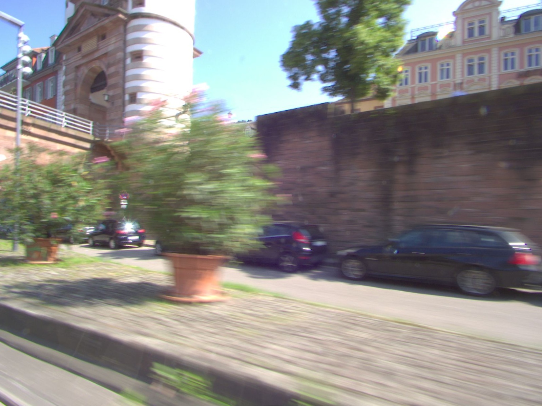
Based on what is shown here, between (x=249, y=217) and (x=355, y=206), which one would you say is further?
(x=355, y=206)

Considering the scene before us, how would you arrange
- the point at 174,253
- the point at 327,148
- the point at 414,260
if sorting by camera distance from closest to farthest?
1. the point at 174,253
2. the point at 414,260
3. the point at 327,148

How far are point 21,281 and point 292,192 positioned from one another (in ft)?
30.7

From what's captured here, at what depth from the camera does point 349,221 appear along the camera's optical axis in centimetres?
1174

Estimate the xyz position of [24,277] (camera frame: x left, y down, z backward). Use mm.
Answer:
(4221, 1235, -5692)

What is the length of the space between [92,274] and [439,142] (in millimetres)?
9911

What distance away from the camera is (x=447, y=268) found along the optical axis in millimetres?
7057

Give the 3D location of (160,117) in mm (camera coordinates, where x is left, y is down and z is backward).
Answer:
(1339, -991, -4040)

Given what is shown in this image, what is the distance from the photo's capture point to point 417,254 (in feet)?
24.4

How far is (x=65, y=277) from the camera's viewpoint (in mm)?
5934

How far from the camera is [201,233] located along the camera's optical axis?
4.41m

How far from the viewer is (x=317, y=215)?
12471 mm

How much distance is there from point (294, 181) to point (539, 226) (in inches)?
302

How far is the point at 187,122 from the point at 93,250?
1497 centimetres

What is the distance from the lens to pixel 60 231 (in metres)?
8.10

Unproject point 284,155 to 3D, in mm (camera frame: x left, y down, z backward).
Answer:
(-536, -1870, -13509)

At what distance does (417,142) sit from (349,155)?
2.28m

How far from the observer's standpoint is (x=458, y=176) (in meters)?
9.90

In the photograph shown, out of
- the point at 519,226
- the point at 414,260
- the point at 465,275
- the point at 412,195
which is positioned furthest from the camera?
the point at 412,195

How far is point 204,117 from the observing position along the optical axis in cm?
392

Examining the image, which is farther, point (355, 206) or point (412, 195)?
point (355, 206)

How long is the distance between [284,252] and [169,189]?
6462 mm
